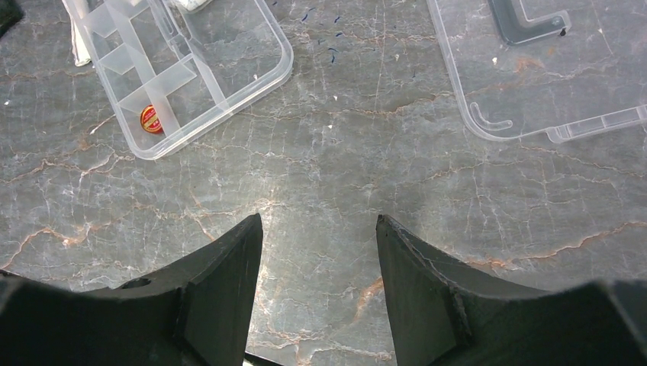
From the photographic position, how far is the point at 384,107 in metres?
0.259

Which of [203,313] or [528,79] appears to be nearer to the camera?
[203,313]

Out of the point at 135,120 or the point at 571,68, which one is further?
the point at 135,120

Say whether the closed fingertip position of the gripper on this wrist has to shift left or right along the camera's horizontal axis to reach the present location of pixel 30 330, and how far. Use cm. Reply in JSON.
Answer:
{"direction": "left", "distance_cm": 3.0}

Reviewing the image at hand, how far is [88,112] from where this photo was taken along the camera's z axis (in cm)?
31.3

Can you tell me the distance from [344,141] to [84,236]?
0.254 metres

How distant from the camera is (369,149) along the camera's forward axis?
259 mm

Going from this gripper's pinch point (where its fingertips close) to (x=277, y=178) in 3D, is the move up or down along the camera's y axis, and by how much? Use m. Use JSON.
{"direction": "up", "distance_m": 0.022}

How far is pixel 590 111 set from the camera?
231 mm

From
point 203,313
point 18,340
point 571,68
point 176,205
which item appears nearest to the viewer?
point 18,340

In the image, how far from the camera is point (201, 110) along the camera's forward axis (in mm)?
289

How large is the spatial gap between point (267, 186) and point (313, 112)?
7.1cm

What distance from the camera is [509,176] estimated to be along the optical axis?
0.238m

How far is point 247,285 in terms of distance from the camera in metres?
0.119

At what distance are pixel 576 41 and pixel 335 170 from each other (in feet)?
0.651

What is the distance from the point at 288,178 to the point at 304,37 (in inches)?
4.72

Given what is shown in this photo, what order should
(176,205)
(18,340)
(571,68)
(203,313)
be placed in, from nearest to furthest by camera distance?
1. (18,340)
2. (203,313)
3. (571,68)
4. (176,205)

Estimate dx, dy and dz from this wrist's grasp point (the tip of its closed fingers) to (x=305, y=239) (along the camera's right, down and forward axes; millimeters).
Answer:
(-11, 27, 113)

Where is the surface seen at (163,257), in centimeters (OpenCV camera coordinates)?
(-13.7, 6.4, 28.4)

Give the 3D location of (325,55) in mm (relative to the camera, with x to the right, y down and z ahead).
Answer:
(3, -107, 272)

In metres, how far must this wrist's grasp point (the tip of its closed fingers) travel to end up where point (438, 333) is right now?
0.085

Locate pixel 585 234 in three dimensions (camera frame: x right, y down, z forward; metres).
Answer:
(0.182, 0.035, 0.225)

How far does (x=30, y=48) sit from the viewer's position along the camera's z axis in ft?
1.092

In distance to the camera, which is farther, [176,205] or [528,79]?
[176,205]

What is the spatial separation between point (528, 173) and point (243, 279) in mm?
217

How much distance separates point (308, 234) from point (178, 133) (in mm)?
147

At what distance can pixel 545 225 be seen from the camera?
23.1cm
